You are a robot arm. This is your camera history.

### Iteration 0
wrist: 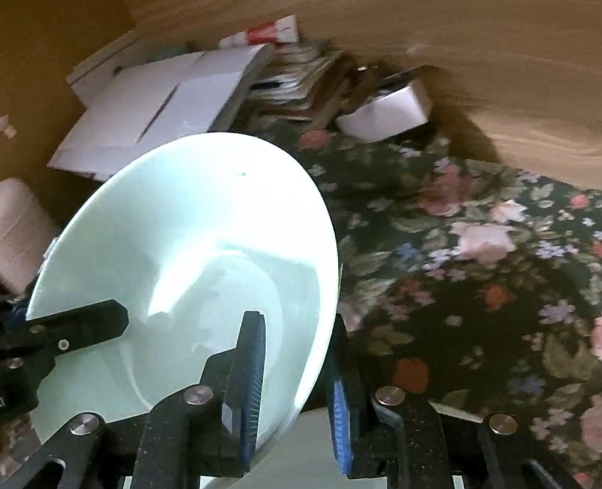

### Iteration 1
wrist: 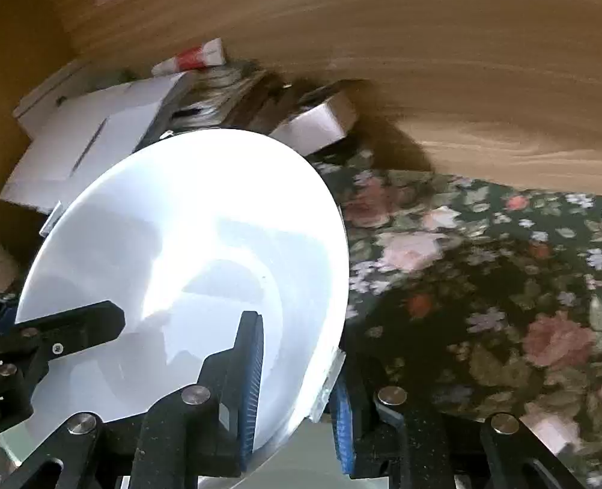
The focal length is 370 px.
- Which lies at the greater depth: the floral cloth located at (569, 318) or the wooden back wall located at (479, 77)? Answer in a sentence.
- It would be the wooden back wall.
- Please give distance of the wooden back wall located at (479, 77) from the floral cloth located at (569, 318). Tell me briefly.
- Somewhere around 20.9 centimetres.
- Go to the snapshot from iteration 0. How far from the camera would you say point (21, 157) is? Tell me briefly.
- 28.9 centimetres, roughly.
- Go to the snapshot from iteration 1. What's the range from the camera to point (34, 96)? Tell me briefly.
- 33.0 centimetres, roughly.
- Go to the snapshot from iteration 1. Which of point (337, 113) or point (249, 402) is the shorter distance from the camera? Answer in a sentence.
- The closer one is point (249, 402).
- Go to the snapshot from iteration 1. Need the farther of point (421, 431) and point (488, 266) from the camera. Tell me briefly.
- Point (488, 266), by depth.
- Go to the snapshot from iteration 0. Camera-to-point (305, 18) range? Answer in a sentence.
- Its depth is about 30.9 centimetres.
